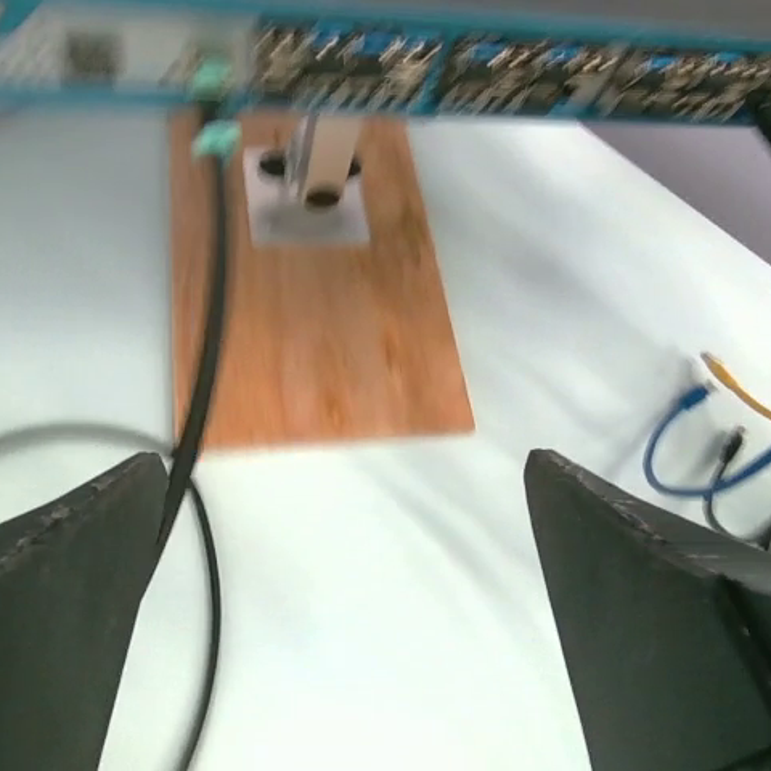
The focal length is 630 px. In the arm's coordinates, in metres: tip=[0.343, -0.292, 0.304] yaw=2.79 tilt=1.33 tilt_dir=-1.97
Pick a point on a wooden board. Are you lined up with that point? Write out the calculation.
Wooden board: pixel (339, 344)
Spot straight below the gripper: (264, 609)
Gap right in the image ≈ 0.046 m
Gap up in the image ≈ 0.192 m
Image right, in the arm's axes = (cos(yaw), sin(yaw)) = (cos(2.79), sin(2.79)) = (-0.939, 0.344)
Image up, in the arm's axes = (-sin(yaw), cos(yaw)) = (-0.344, -0.939)
Move = gap right * image right + gap up * image up = 0.046 * (-0.939, 0.344) + 0.192 * (-0.344, -0.939) = (-0.109, -0.164) m
Goal = tip + move = (0.343, -0.292) + (-0.109, -0.164) = (0.234, -0.456) m
Distance to move = sqrt((-0.109)^2 + (-0.164)^2) = 0.197 m
Lined up (within 0.02 m)? 0.197 >= 0.02, so no
